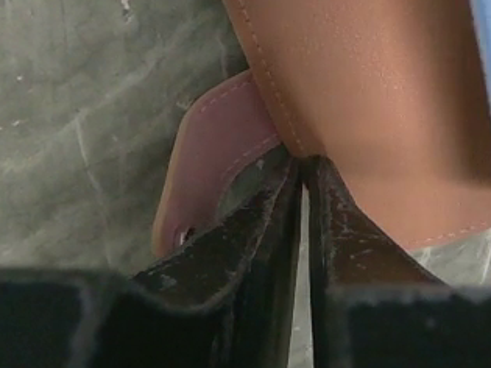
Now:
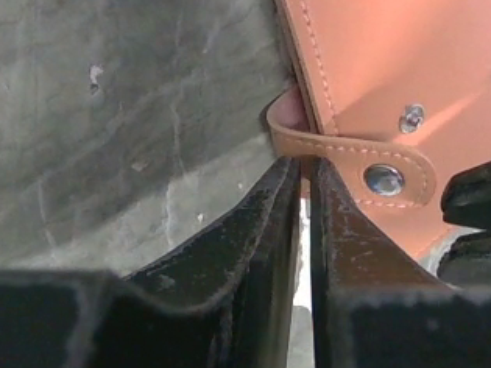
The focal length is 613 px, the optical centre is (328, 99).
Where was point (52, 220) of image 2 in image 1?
[95, 163]
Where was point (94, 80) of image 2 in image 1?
[126, 5]
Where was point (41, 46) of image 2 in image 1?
out of view
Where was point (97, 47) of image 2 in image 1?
out of view
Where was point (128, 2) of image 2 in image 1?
out of view
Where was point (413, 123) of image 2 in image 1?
moved
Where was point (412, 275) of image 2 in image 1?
on the gripper
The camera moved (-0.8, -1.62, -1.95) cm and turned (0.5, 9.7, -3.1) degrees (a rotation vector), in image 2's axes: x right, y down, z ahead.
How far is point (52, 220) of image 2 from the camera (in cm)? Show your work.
Match in image 1: (95, 163)
Lens distortion: small
With the camera's turn undone = (95, 163) rotated by (-0.5, -9.7, 3.1) degrees = (-37, 157)
Shift in x = -37 − 52 = -89 px
Pixels from centre = -37 − 328 = -365 px
Depth = (focal length × move right − pixels from centre × move ahead) / shift = (613 × (-0.8) − (-365) × (-1.95)) / (-89) = (-490.4 − 711.75) / (-89) = -1202.15 / (-89) = 13.5 cm
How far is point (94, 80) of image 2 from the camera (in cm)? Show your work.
Match in image 1: (126, 5)
Lens distortion: small
With the camera's turn undone = (126, 5) rotated by (-0.5, -9.7, 3.1) degrees = (9, -11)
Shift in y = -11 − 80 = -91 px
Pixels from centre = -11 − 99 = -110 px
Depth = (focal length × move down − pixels from centre × move ahead) / shift = (613 × (-1.62) − (-110) × (-1.95)) / (-91) = (-993.06 − 214.5) / (-91) = -1207.56 / (-91) = 13.3 cm
